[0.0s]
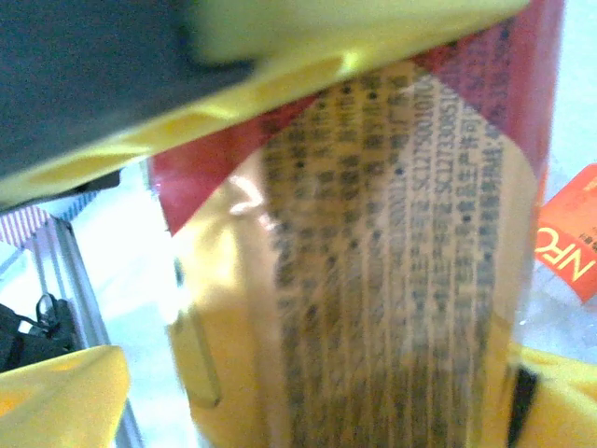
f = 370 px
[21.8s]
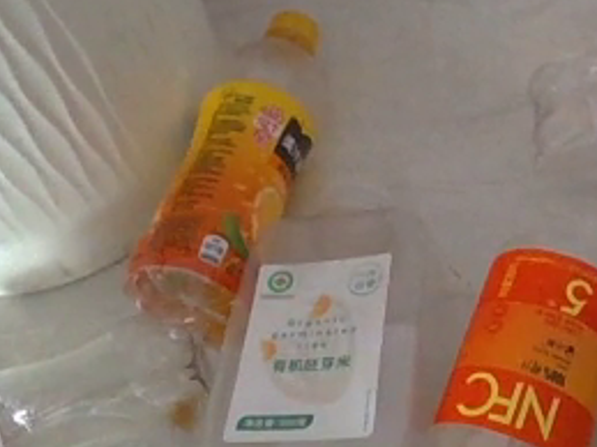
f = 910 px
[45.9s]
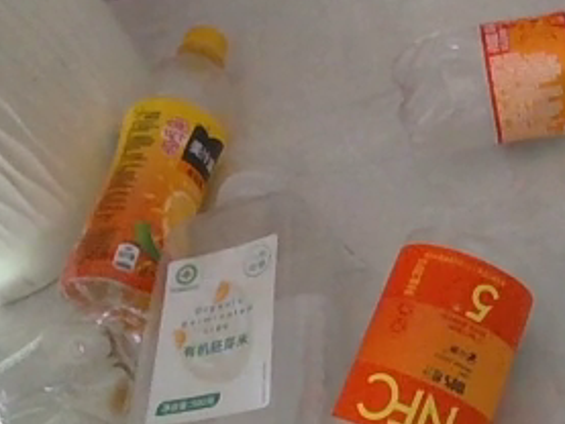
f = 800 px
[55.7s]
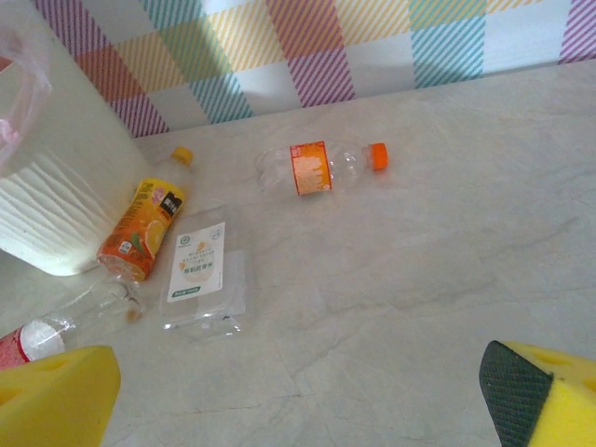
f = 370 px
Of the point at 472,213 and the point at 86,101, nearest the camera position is the point at 472,213.
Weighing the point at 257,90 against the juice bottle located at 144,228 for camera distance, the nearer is the juice bottle located at 144,228.
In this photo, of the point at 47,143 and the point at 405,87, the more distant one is the point at 405,87.
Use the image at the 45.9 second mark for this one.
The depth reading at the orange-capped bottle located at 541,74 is 364 mm.
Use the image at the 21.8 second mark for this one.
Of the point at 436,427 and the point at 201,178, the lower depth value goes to the point at 436,427.
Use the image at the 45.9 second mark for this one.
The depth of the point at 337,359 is 383 mm.
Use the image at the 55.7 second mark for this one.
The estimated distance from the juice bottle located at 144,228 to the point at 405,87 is 411 mm.
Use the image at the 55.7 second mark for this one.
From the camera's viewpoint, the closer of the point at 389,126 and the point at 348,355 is the point at 348,355.
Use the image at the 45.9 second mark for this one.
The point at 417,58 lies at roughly 385 mm from the camera.
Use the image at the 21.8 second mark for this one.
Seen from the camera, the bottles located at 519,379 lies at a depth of 315 mm.
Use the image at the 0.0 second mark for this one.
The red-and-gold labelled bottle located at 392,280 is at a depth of 62 mm.
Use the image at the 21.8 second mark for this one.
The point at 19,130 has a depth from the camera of 435 mm.
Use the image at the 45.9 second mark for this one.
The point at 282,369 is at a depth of 333 mm.
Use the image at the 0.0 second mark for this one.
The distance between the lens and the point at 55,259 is 585 mm.
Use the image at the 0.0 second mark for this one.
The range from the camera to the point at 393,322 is 63 mm.
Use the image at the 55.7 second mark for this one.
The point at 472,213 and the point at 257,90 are 380 mm apart.
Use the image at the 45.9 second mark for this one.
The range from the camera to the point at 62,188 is 476 mm.
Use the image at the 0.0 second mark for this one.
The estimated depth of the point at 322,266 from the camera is 59 mm.
